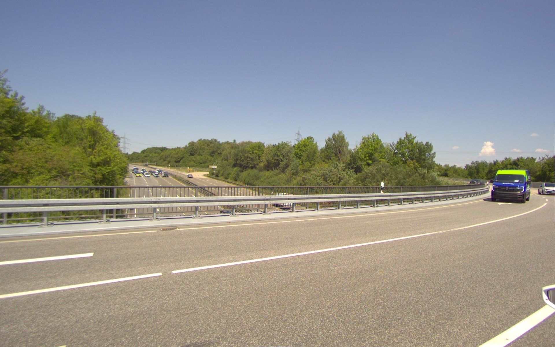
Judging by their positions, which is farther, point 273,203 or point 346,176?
point 346,176

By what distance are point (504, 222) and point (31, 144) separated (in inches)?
1190

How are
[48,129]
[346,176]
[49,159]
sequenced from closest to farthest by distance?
[49,159], [48,129], [346,176]

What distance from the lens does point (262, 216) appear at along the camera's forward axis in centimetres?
1012

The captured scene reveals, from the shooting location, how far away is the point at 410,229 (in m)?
8.23

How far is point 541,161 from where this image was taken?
249ft

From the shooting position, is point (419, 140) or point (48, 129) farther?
point (419, 140)

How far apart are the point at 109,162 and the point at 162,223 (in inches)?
1163

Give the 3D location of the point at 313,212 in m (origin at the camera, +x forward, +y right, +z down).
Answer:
(11.56, 1.39, 1.45)

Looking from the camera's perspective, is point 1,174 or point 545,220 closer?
point 545,220

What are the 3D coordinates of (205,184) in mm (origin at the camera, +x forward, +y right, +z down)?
(10254, -2652, 313)

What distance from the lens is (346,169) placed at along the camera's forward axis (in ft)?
210

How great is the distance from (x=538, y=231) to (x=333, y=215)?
6073mm

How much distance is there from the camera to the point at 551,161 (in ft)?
228

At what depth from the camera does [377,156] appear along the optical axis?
6666cm

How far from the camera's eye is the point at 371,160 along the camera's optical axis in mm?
66933

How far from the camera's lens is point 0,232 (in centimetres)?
669

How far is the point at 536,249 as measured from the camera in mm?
6129

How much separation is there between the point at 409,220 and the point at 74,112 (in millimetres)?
86300

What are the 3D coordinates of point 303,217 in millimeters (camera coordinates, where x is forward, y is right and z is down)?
(10313, 863, 1439)

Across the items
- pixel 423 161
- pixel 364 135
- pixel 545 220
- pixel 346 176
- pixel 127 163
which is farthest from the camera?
pixel 364 135

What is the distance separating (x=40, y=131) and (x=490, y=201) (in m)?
39.3

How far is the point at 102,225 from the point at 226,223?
10.9ft
